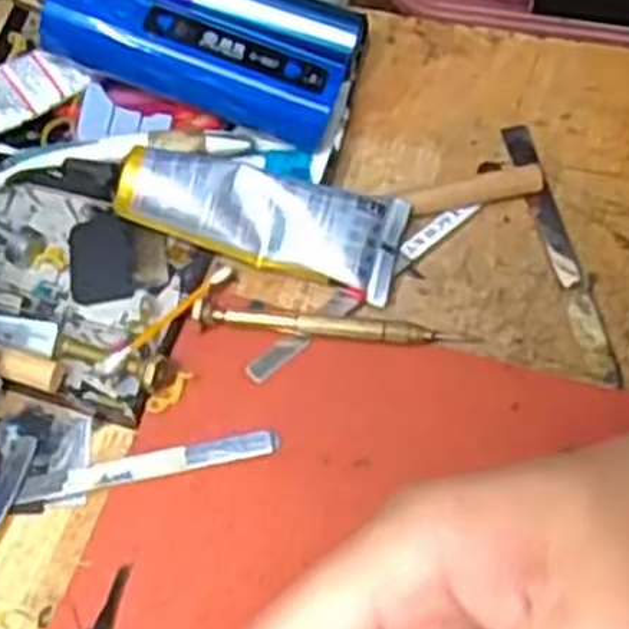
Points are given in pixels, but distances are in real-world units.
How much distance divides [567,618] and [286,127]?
0.902ft

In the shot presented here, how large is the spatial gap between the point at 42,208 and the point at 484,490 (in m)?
0.28

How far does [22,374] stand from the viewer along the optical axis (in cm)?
40.6

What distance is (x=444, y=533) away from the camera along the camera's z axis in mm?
246

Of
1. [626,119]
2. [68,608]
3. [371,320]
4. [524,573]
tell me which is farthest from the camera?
[626,119]

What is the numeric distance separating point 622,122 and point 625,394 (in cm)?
13.0

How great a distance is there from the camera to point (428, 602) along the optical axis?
0.25 metres

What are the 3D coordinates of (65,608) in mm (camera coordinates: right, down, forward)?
(-88, 103, 380)

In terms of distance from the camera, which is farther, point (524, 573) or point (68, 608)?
point (68, 608)

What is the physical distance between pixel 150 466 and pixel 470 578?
0.18m

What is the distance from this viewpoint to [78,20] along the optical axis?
0.44 meters

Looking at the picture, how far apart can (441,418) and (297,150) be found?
139 mm

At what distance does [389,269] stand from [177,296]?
0.288 ft

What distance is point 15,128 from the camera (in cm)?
46.5

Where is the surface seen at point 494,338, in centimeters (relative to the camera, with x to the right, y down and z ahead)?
(6.9, 0.9, 42.5)

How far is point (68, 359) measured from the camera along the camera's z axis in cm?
42.0

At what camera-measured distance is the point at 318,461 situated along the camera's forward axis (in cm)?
39.9

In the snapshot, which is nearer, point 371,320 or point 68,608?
point 68,608

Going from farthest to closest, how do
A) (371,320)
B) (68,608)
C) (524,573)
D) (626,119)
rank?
(626,119) → (371,320) → (68,608) → (524,573)

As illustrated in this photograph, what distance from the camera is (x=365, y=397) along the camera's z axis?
41.0 cm

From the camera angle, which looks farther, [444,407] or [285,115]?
[285,115]

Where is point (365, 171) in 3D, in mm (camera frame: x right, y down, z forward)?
(22, -63, 470)

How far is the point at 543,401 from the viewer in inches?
15.91
